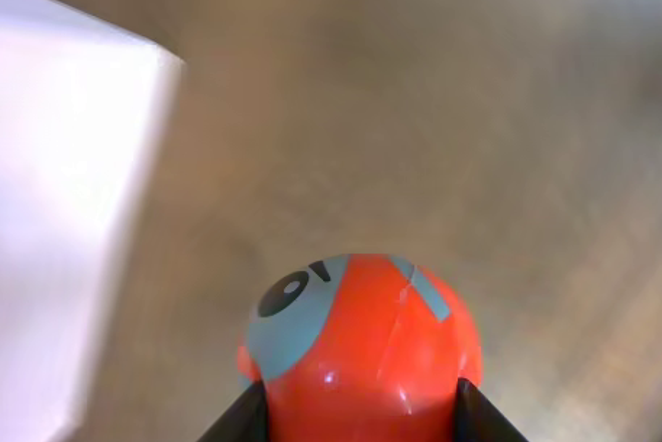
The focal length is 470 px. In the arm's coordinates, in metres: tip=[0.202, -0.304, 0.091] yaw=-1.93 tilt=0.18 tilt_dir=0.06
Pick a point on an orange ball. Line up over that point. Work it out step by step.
Orange ball: at (359, 347)
Where the gripper would land: (363, 404)
Error right in the image: about 0.001 m
Error up in the image: about 0.018 m
Image right, in the arm's axes = (cos(yaw), sin(yaw)) = (cos(-1.93), sin(-1.93)) = (-0.352, -0.936)
Image up, in the arm's axes = (-sin(yaw), cos(yaw)) = (0.936, -0.352)
Move = error right * image right + error up * image up = 0.001 * (-0.352, -0.936) + 0.018 * (0.936, -0.352) = (0.016, -0.007) m
New position = tip + move = (0.202, -0.304) + (0.016, -0.007) = (0.218, -0.311) m
Length of the move = sqrt(0.016^2 + (-0.007)^2) = 0.017 m
Lined up before moving (within 0.02 m)? 0.017 < 0.02, so yes
